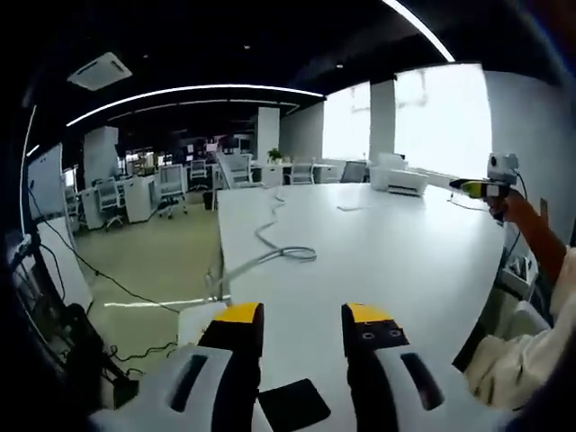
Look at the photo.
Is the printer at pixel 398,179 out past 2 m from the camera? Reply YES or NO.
NO
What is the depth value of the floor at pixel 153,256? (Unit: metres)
Roughly 1.57 m
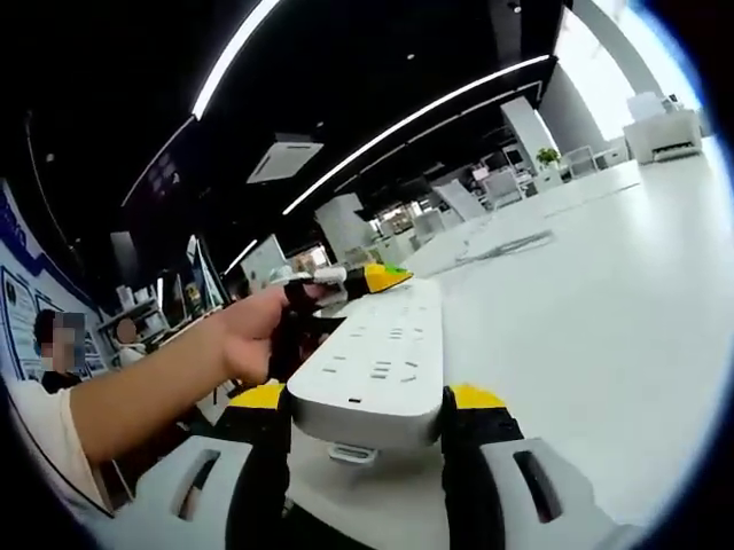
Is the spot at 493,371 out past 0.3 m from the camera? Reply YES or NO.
NO
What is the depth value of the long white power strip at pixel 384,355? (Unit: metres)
Roughly 0.12 m
